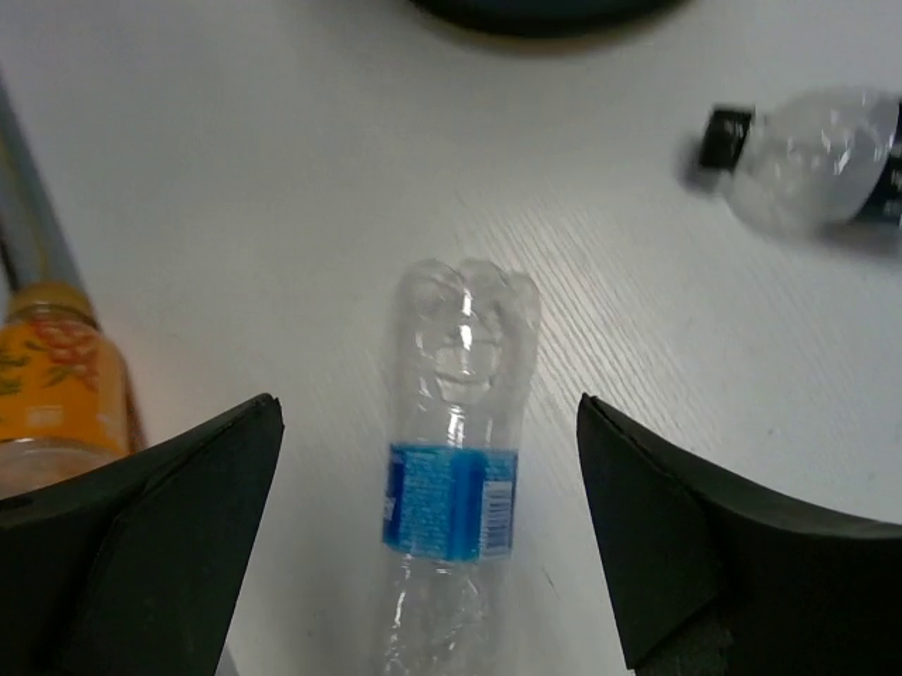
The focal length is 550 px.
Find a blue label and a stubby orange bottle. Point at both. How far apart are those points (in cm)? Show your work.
Blue label: pixel (448, 496), depth ≈ 20.8 cm
Stubby orange bottle: pixel (64, 414), depth ≈ 23.0 cm
Gap in the image plane ≈ 16.5 cm
Depth gap = 23.0 - 20.8 = 2.2 cm
Distance = sqrt(gap in the image plane^2 + depth gap^2) = sqrt(16.5^2 + 2.2^2) = 16.6 cm
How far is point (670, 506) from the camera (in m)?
0.086
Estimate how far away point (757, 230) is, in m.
0.270
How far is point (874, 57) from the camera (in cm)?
27.8
